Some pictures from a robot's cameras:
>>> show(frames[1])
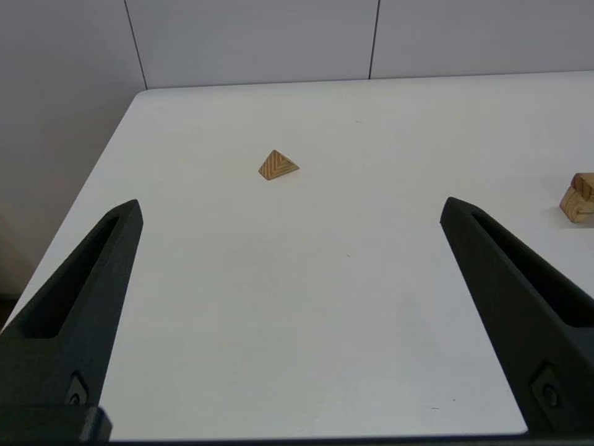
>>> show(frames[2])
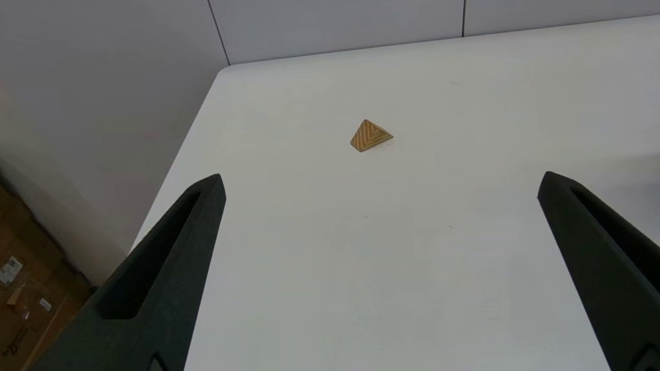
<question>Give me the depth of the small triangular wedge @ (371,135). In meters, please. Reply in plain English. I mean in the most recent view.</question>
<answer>Depth: 0.497 meters.</answer>
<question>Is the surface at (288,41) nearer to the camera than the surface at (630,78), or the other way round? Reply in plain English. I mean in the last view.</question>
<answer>It looks like the surface at (630,78) is nearer.</answer>
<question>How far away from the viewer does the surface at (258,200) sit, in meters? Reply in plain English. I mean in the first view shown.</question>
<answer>I'd say 0.463 meters.</answer>
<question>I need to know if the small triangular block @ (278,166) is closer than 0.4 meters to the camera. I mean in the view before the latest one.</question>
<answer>No.</answer>
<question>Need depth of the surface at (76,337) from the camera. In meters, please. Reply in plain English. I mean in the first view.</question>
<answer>It's about 0.073 meters away.</answer>
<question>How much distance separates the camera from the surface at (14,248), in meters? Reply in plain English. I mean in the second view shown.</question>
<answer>Its depth is about 1.005 meters.</answer>
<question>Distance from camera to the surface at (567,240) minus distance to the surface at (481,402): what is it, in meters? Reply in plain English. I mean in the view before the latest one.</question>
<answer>About 0.126 meters.</answer>
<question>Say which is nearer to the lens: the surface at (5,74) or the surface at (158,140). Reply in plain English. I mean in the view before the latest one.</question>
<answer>The surface at (158,140) is in front.</answer>
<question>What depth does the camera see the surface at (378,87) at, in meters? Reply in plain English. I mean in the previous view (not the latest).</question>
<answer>Somewhere near 0.695 meters.</answer>
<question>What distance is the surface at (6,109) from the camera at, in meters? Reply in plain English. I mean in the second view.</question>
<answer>I'd estimate 0.857 meters.</answer>
